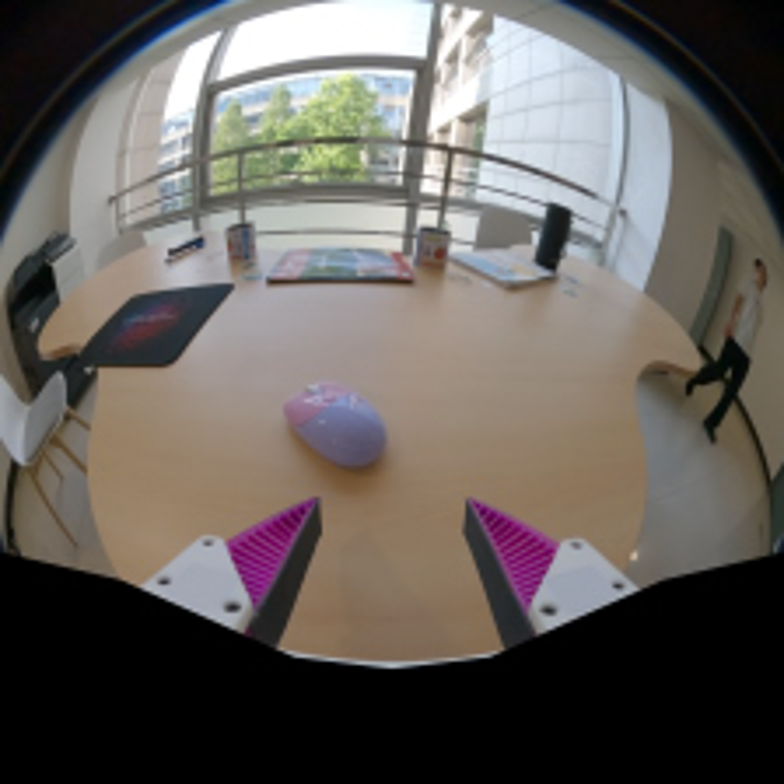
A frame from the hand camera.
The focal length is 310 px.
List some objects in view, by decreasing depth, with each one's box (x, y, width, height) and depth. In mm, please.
- white chair: [472, 206, 60, 42], 1351 mm
- black cylindrical speaker: [536, 203, 34, 67], 699 mm
- white book: [448, 248, 108, 39], 662 mm
- colorful board: [266, 248, 147, 36], 563 mm
- black mouse pad: [80, 284, 154, 84], 372 mm
- purple computer mouse: [284, 382, 101, 87], 236 mm

